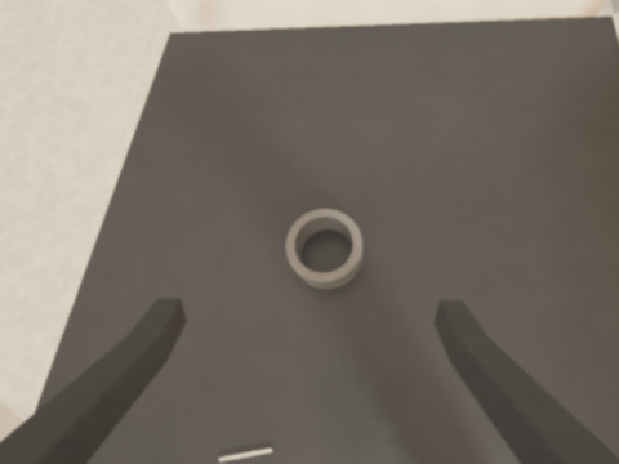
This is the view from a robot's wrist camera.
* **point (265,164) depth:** 52.8 cm
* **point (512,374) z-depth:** 8.4 cm
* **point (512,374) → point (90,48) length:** 274.5 cm
